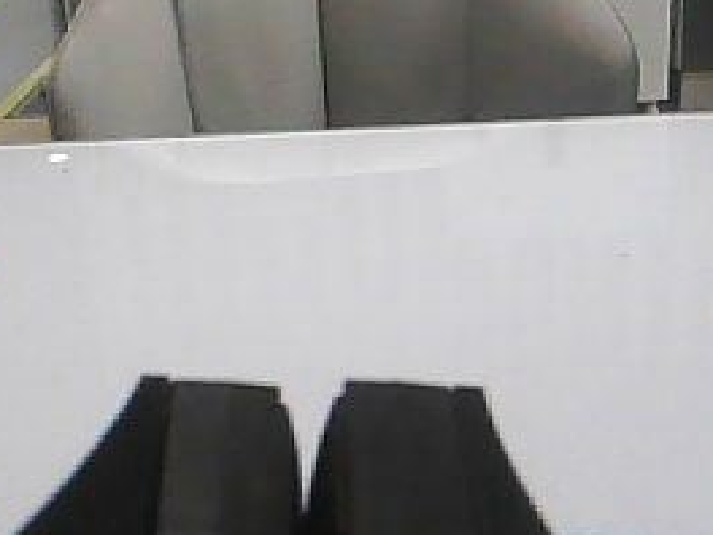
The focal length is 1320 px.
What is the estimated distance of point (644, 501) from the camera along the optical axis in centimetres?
47.9

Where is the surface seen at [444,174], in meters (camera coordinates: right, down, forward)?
(0.054, -0.058, 0.818)

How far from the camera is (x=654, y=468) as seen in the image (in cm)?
49.9

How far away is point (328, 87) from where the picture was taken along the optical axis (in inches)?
47.28

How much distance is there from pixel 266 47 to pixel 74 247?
481 millimetres

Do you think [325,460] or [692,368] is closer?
[325,460]

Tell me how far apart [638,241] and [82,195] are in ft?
1.112

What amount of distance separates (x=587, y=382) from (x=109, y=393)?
203 mm

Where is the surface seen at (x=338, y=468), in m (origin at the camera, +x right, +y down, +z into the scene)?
(-0.001, 0.015, 0.103)

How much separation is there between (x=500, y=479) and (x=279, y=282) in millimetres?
573

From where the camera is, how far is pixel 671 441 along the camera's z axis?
20.31 inches

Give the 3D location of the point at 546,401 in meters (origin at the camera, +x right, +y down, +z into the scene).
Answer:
(0.078, 0.054, 0.549)

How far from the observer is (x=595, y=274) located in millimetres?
664

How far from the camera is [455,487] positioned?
0.101 meters

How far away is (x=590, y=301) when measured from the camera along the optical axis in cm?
63.4

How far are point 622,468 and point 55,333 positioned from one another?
28.0cm

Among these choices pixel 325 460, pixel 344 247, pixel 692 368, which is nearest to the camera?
pixel 325 460

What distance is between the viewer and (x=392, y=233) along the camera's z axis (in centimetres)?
72.8

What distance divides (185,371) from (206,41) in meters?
0.621

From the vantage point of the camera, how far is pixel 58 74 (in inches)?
42.05

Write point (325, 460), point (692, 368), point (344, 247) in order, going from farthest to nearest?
point (344, 247) → point (692, 368) → point (325, 460)

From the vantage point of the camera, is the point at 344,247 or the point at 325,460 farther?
the point at 344,247
